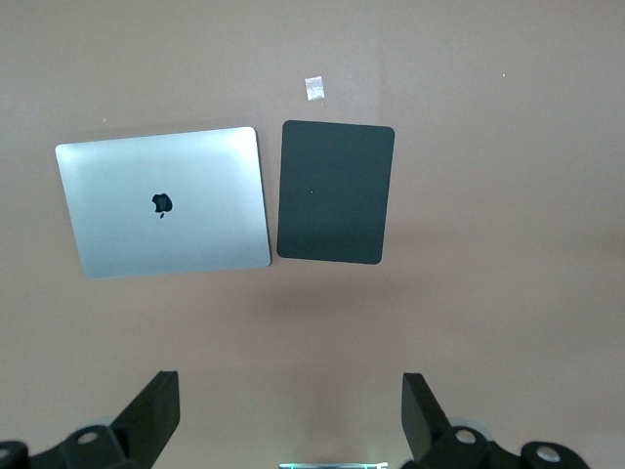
**What's the range from the camera to pixel (436, 426)? Measure in m.**
0.114 meters

**Taking depth into account, what's the distance between pixel (566, 371) and the closed silver laptop near (164, 201)? Measure in m.**
0.701 meters

**Not the pixel distance, the real one: how far is pixel (104, 286) from pixel (562, 322)? Measure in m.**
0.742 meters

**I'm wondering how far pixel (257, 349) is from pixel (111, 223). Measure in m.**
0.305 meters

